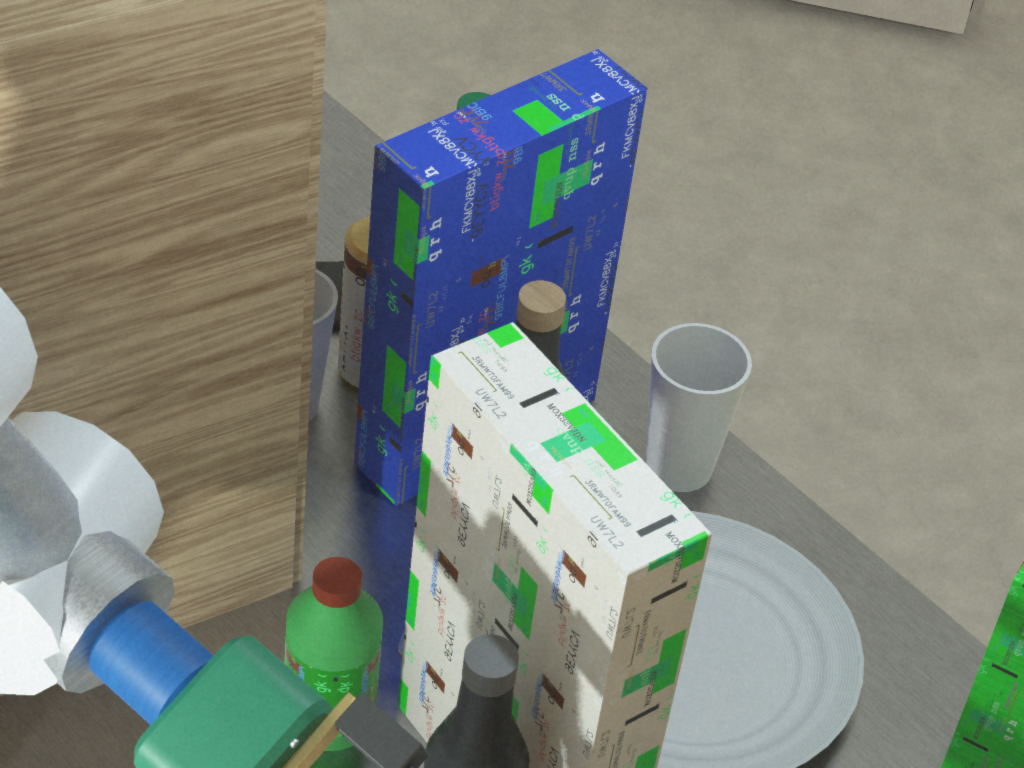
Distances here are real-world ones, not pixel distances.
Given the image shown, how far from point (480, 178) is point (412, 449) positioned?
0.232 m

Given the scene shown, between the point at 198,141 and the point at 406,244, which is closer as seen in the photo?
the point at 198,141

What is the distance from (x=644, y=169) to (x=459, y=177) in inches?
66.03

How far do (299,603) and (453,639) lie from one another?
0.332 feet

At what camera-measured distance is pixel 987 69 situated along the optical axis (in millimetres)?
3327

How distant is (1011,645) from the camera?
4.589 ft

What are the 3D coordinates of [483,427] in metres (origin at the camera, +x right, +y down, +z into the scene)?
(-0.016, 0.024, 1.256)

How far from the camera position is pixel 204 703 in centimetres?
114.5

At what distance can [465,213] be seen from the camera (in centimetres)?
146.5

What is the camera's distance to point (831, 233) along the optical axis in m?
3.035

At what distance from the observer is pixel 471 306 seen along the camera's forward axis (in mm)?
1535

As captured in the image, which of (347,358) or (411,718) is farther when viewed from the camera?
(347,358)

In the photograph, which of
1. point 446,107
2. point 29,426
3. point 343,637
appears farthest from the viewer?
point 446,107

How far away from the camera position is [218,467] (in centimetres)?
144.1

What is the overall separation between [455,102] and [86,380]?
73.94 inches

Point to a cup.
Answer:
(689, 413)

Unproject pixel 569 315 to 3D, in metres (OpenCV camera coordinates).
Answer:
(0.041, -0.048, 1.623)

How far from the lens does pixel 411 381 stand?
154.2 cm
